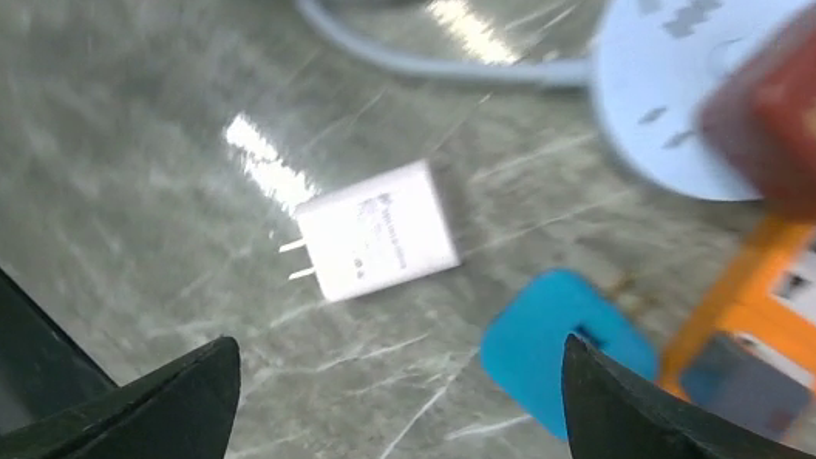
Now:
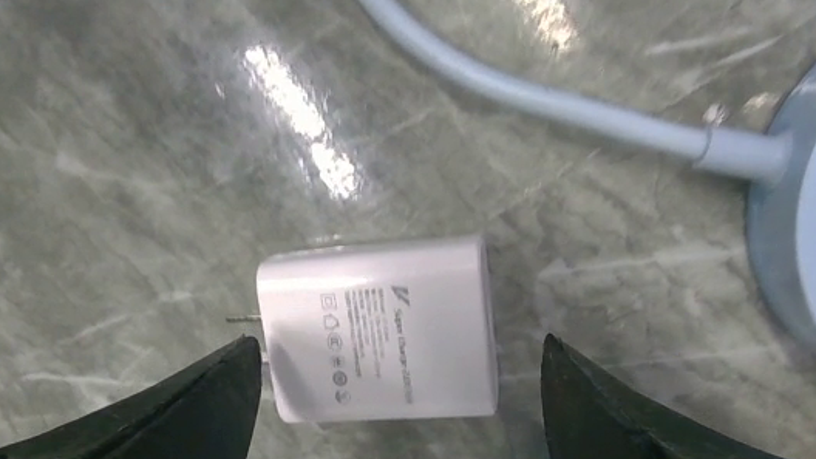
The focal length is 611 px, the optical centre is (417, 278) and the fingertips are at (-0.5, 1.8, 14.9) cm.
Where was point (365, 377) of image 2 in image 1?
[373, 258]
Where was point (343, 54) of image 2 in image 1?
[322, 72]
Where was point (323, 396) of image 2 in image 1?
[350, 277]
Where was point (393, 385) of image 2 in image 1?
[391, 258]
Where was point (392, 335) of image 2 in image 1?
[383, 226]
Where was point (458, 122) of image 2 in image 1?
[401, 96]
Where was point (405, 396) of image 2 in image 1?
[400, 263]
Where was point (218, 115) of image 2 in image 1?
[250, 126]
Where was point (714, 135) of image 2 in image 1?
[549, 66]
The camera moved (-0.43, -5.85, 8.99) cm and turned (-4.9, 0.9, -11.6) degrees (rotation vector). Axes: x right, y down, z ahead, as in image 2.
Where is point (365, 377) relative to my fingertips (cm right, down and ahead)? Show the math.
Match in image 1: (373, 258)
Lens distortion: small
With the camera's turn undone = (373, 258) rotated by (4.9, -0.9, 11.6) degrees = (373, 196)
Shift in y = 196 - 377 = -181 px
Pixels from centre = 196 - 278 = -82 px
Depth = (focal length · move down - pixels from centre · move ahead) / shift = (611 · (-5.85) - (-82) · 8.99) / (-181) = (-3574.35 - (-737.18)) / (-181) = -2837.17 / (-181) = 15.7 cm
Right of the camera = (x - centre x) · depth / focal length = (365 - 417) · 15.7 / 611 = -1.3 cm
Down from the camera = (y - centre y) · depth / focal length = (377 - 278) · 15.7 / 611 = 2.5 cm
From the fingertips = (right, down, depth) - fingertips = (-1.3, 2.5, 15.7) - (-0.5, 1.8, 14.9) = (-0.8, 0.7, 0.8) cm
Between the fingers? yes
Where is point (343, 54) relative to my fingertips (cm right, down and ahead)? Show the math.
Match in image 1: (322, 72)
Lens distortion: small
With the camera's turn undone = (322, 72) rotated by (4.9, -0.9, 11.6) degrees = (359, -5)
Shift in y = -5 - 54 = -59 px
Pixels from centre = -5 - 278 = -283 px
Depth = (focal length · move down - pixels from centre · move ahead) / shift = (611 · (-5.85) - (-283) · 8.99) / (-59) = (-3574.35 - (-2544.17)) / (-59) = -1030.18 / (-59) = 17.5 cm
Right of the camera = (x - centre x) · depth / focal length = (343 - 417) · 17.5 / 611 = -2.1 cm
Down from the camera = (y - centre y) · depth / focal length = (54 - 278) · 17.5 / 611 = -6.4 cm
From the fingertips = (right, down, depth) - fingertips = (-2.1, -6.4, 17.5) - (-0.5, 1.8, 14.9) = (-1.6, -8.2, 2.6) cm
Between the fingers? no
